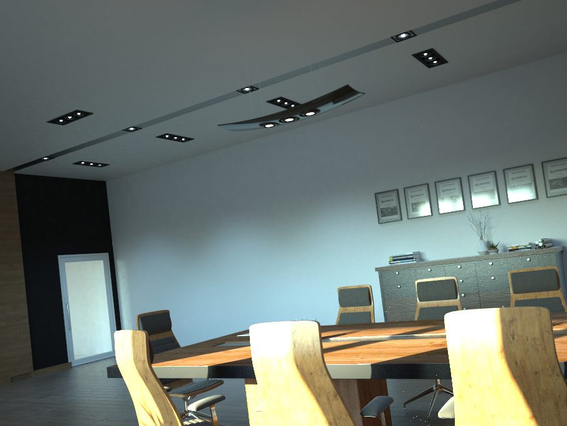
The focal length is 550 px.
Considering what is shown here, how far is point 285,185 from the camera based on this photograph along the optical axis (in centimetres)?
952

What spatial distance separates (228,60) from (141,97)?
1.47m

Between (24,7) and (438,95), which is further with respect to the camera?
(438,95)

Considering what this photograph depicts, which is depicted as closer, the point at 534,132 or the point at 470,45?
the point at 470,45

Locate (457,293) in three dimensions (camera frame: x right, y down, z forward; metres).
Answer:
(1.57, 0.73, 4.93)

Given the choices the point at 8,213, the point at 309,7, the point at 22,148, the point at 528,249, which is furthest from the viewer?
the point at 8,213

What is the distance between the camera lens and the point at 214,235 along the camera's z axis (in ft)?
34.0

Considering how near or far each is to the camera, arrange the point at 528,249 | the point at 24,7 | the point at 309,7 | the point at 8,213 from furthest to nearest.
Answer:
the point at 8,213 > the point at 528,249 > the point at 309,7 > the point at 24,7

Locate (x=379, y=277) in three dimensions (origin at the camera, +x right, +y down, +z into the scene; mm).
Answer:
(1354, 917, 7760)

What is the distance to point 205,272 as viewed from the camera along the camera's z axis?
34.3 ft

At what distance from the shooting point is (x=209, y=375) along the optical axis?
360 centimetres

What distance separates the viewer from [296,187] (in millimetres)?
9394

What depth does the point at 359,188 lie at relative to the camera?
8.76 metres

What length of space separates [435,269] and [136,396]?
4939mm

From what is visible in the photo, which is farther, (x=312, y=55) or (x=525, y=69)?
(x=525, y=69)

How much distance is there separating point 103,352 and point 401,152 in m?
7.23

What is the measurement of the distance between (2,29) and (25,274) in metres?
6.31

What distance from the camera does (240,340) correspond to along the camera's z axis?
189 inches

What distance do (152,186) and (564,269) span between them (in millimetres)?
7626

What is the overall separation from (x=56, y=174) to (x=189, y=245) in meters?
2.92

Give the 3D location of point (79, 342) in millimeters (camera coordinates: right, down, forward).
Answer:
(-4017, 2540, 10806)

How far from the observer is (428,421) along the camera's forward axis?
4.39 meters

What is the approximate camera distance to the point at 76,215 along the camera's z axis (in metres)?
11.2
